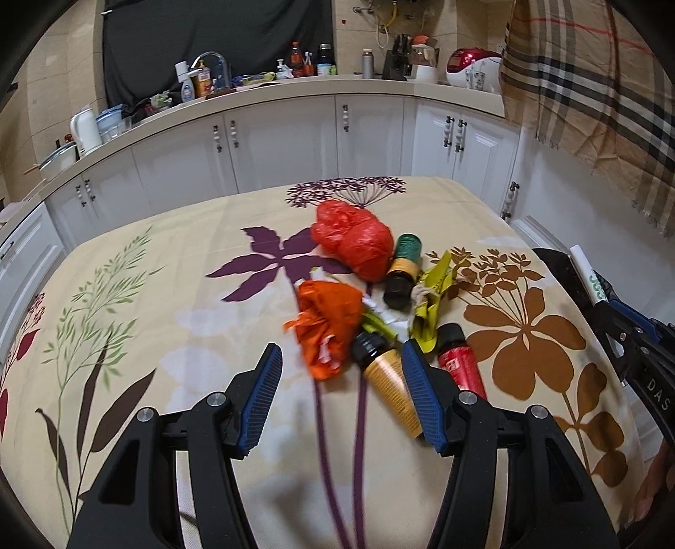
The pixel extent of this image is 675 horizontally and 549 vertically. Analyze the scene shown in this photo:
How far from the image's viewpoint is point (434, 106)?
0.789m

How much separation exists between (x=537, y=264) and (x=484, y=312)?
0.372 ft

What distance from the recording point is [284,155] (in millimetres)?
964

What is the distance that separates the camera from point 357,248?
193mm

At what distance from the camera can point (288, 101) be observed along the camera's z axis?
2.651ft

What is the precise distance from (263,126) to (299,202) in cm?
77.8

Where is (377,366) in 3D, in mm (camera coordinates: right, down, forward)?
(20, 46, 138)

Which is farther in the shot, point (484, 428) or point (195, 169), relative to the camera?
point (195, 169)

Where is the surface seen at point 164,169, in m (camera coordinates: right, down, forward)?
(-0.753, -0.483, 0.834)

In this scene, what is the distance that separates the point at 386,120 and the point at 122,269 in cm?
108.5

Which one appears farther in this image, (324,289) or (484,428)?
(324,289)

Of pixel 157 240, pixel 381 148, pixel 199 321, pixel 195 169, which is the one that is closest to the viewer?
pixel 199 321

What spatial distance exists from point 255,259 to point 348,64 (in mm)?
1558

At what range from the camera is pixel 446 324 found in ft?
0.517

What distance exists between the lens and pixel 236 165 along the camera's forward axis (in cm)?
93.4

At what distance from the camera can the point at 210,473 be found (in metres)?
0.046

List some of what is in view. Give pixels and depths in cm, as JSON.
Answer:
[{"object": "floral cloth", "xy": [147, 296], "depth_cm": 21.0}, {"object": "yellow-green wrapper", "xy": [435, 292], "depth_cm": 17.1}, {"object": "green-capped bottle", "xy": [403, 264], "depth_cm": 19.6}, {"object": "red bottle", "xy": [458, 365], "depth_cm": 13.3}, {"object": "orange crumpled bag", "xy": [329, 321], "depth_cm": 14.8}, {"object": "red plastic bag", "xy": [352, 239], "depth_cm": 19.8}]

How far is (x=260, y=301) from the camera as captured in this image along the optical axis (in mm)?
203
